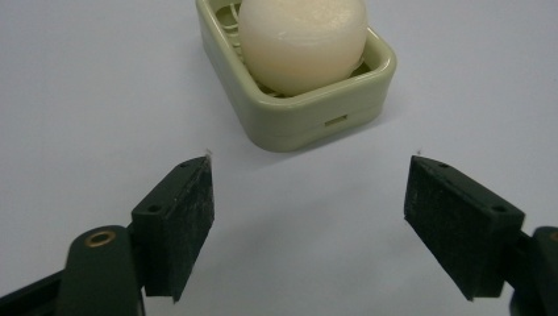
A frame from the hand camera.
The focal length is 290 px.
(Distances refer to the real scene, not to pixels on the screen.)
Q1. Kindly provide the distance between point 116,32 and point 308,45.
A1. 16.2 cm

Q2. How far does the camera sit from point 308,45?
A2. 13.2 cm

Q3. Determine whether point 116,32 or point 152,91 is closer to the camera.
A3. point 152,91

Q4. If I'm looking through this camera, how far away is point 57,84?
A4. 18.2 cm

Q5. Between point 296,229 and point 19,236, how far is it?
A5. 12.7 cm

Q6. In this picture, how far from the camera is point 19,236?
A6. 13.0 cm

Q7. Report the point-to-point distance between point 57,84 and point 152,91.
A7. 6.3 cm

Q8. Give me the range from the camera to point 253,240.
A8. 13.0 cm

